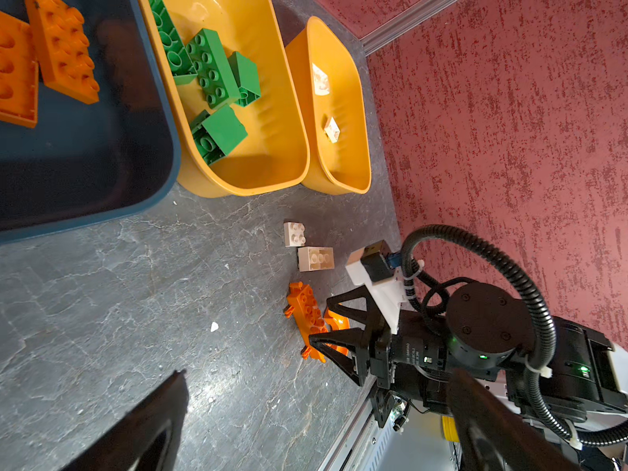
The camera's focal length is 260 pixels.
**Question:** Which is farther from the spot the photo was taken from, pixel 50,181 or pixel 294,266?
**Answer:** Probably pixel 294,266.

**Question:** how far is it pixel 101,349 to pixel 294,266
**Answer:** Best guess: 0.227 metres.

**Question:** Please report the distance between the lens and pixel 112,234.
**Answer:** Pixel 112,234 sits about 0.214 metres away.

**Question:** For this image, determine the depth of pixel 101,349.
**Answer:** Roughly 0.199 metres from the viewpoint.

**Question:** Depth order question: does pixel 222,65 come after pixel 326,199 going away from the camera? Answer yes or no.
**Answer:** no

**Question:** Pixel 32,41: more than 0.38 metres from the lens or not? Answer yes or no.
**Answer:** no

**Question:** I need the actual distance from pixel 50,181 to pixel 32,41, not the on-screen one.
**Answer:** I get 0.087 metres.

